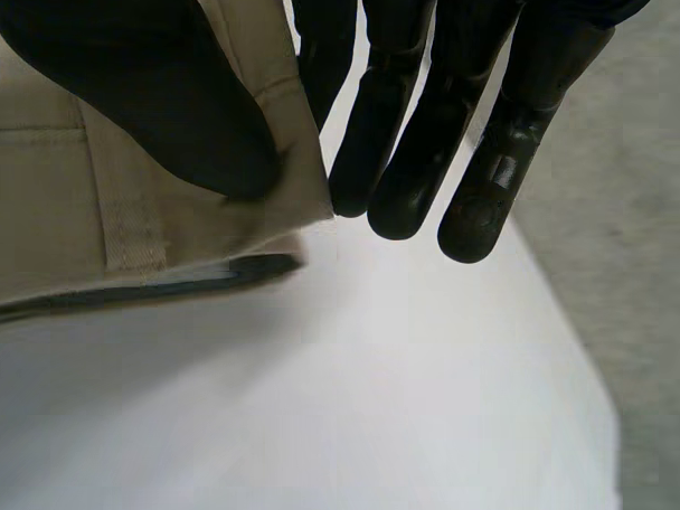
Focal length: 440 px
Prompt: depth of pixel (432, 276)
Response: 30.3 centimeters

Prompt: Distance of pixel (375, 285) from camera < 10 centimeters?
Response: no

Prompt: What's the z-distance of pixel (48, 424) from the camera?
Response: 12.9 centimeters

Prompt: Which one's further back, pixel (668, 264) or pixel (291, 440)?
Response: pixel (668, 264)

